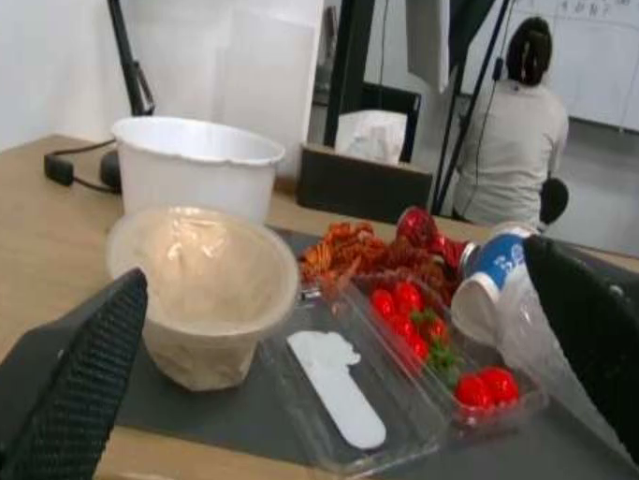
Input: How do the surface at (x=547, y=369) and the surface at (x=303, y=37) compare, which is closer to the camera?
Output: the surface at (x=547, y=369)
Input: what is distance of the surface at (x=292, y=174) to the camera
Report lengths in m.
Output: 0.842 m
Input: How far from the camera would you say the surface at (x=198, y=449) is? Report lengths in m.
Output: 0.283 m
